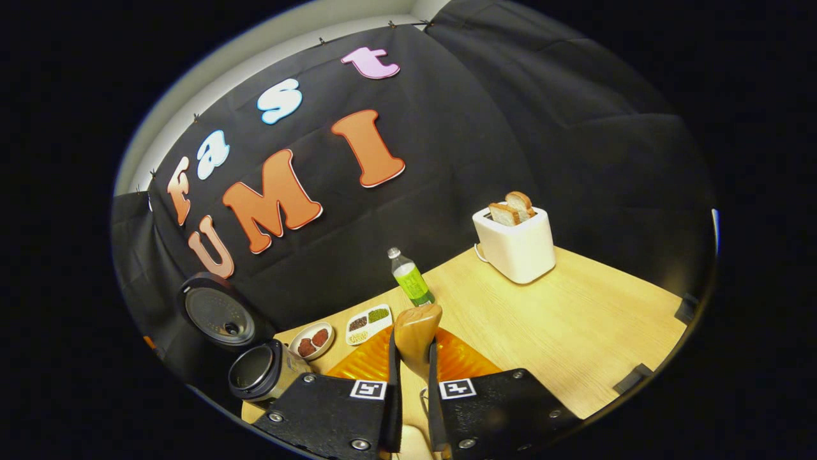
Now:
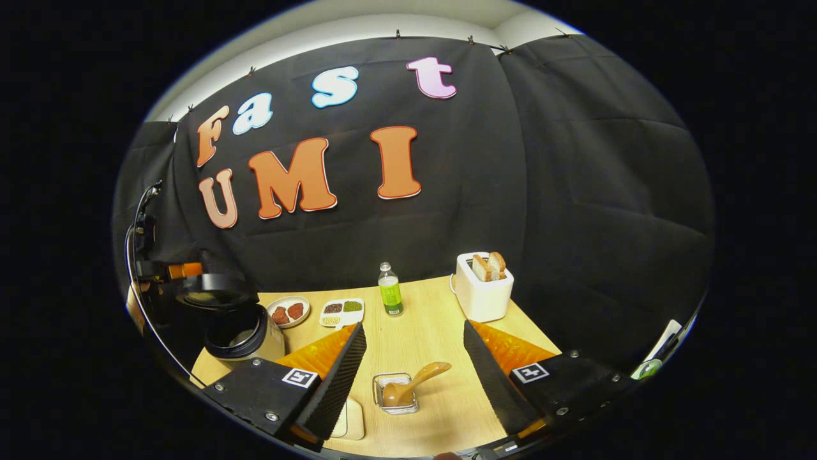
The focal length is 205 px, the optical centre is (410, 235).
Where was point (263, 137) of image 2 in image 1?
[228, 171]
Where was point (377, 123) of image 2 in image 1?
[334, 117]
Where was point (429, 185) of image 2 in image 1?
[412, 158]
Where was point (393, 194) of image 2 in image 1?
[378, 179]
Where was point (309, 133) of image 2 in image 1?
[270, 151]
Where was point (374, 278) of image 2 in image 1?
[390, 274]
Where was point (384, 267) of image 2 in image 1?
[393, 253]
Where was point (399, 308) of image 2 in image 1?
[430, 298]
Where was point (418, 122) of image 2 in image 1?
[374, 104]
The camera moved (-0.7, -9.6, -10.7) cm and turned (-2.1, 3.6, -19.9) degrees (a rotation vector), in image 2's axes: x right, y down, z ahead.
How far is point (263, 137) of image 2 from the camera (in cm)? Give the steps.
Same point in image 1: (228, 171)
Lens distortion: too large to triangulate
Depth by eye ≈ 62.2 cm
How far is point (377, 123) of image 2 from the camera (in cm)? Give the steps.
Same point in image 1: (334, 117)
Lens distortion: too large to triangulate
Depth by eye ≈ 66.7 cm
